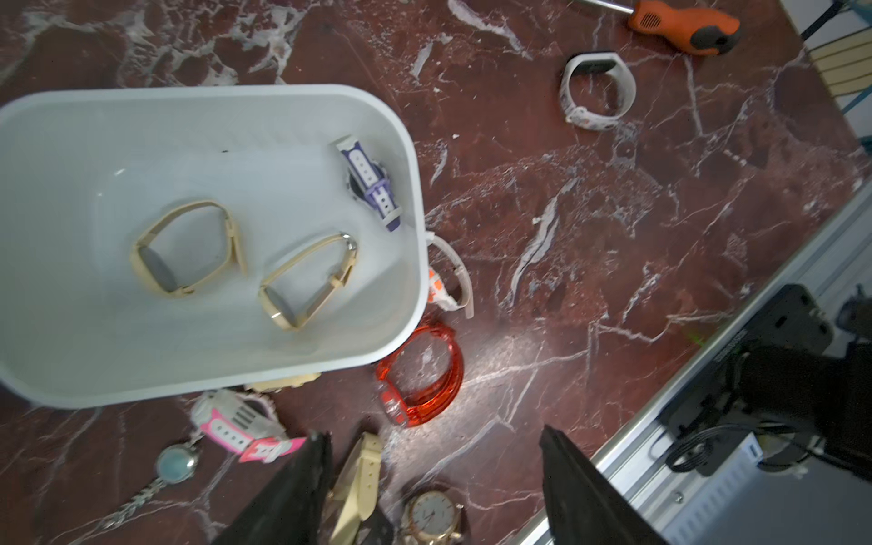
- Moving the storage box at <189, 92> toward the red watch: is that a move to the left or to the right in this view? Return JSON.
- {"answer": "right"}
- To reach the storage box at <189, 92> in this image, which way should the red watch go vertically? Return JSON.
- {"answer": "up"}
- Can you tell me whether moving the gripper 20 centimetres forward would bring its fingertips beyond the red watch? Return JSON.
- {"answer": true}
